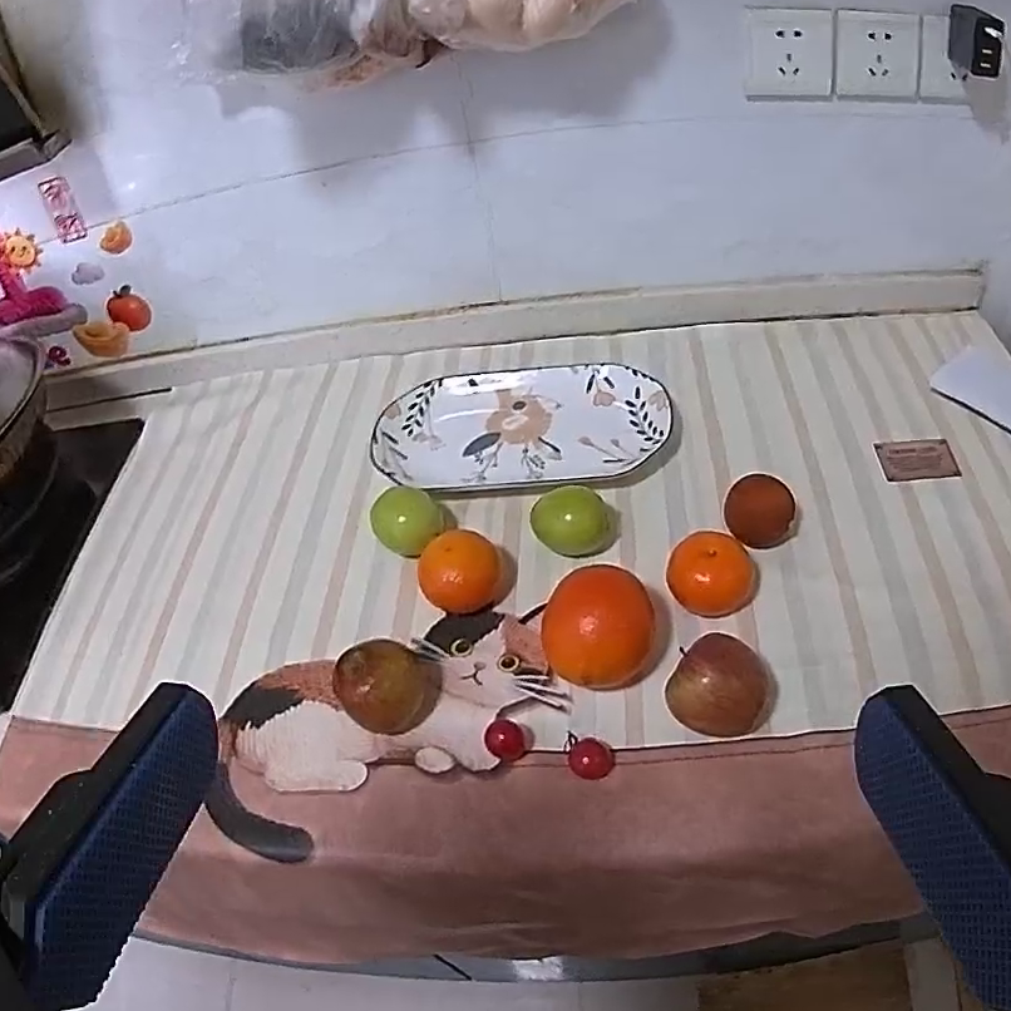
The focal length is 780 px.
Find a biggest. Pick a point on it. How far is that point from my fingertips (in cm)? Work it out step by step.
Where the fingertips would meet: at (539, 683), depth ≈ 12.9 cm
Biggest: at (596, 626), depth ≈ 50.1 cm
Ahead = object depth − fingertip depth = 50.1 − 12.9 = 37.2 cm
Right of the fingertips ≈ 4.0 cm
Down from the fingertips ≈ 6.6 cm
Straight-line distance = √(ahead² + right² + down²) = √(37.2² + 4.0² + 6.6²) = 38.0 cm
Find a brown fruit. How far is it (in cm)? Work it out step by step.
Location: (759, 508)
Edges: (761, 473), (761, 550)
Span in pixels = 550 − 473 = 77 px
Actual span ≈ 6.0 cm
Distance = focal length × actual span ÷ span in pixels = 780 × 6.0 ÷ 77 = 60.8 cm
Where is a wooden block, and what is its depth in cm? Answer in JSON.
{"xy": [802, 1005], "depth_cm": 77.2}
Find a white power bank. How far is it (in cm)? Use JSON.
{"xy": [1007, 400], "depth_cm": 66.2}
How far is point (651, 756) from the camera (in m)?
0.485
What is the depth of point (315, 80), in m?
0.611
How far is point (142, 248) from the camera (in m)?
0.773
